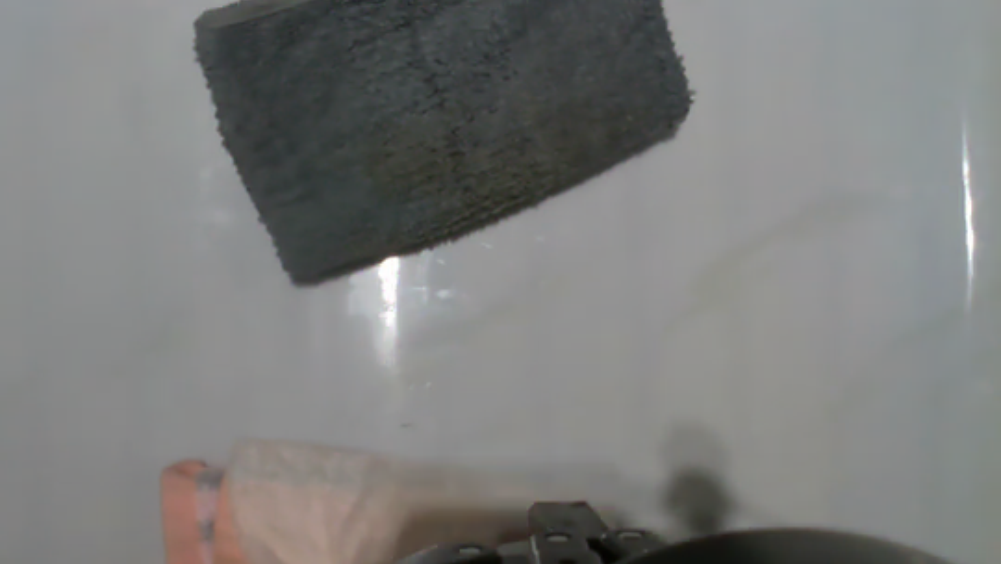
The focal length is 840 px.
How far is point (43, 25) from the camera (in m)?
0.382
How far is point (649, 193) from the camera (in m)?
0.387
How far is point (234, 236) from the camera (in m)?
0.381
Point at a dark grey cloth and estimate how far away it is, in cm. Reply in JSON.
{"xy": [421, 106], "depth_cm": 34.7}
